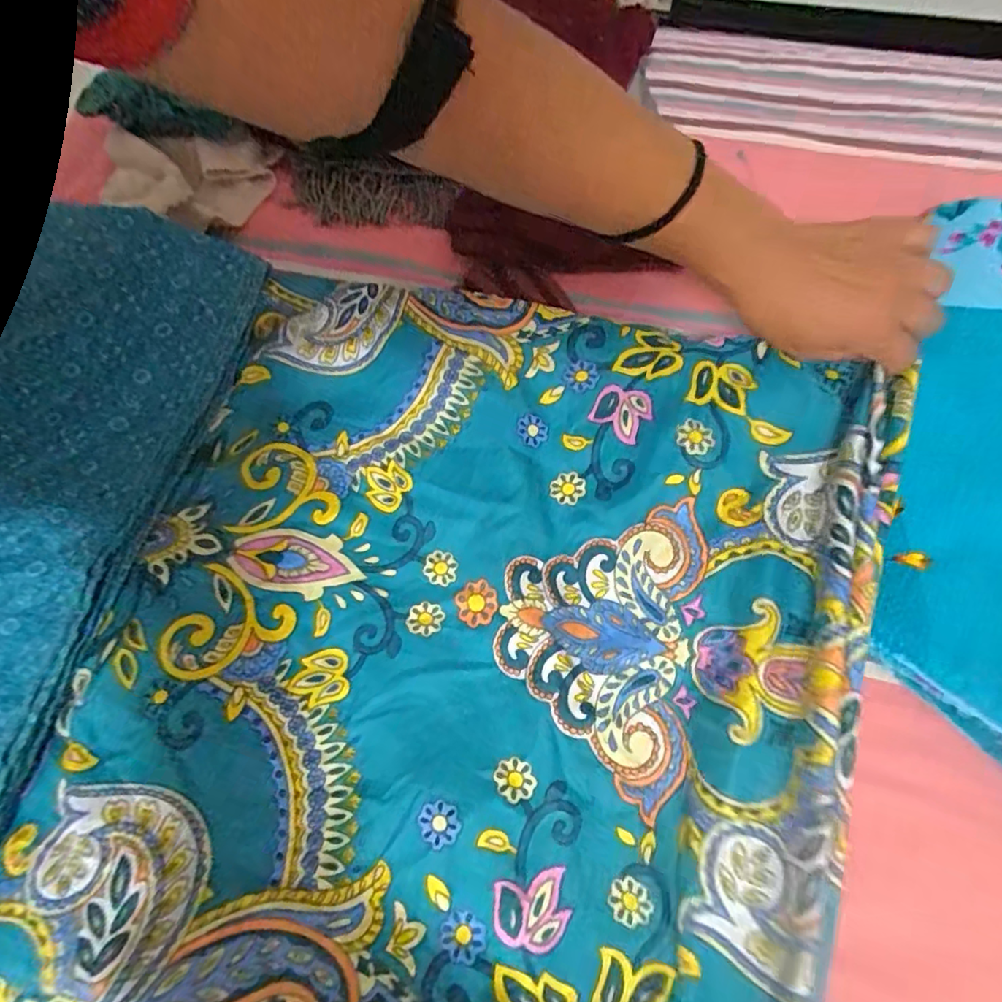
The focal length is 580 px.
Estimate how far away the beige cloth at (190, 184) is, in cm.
57.8
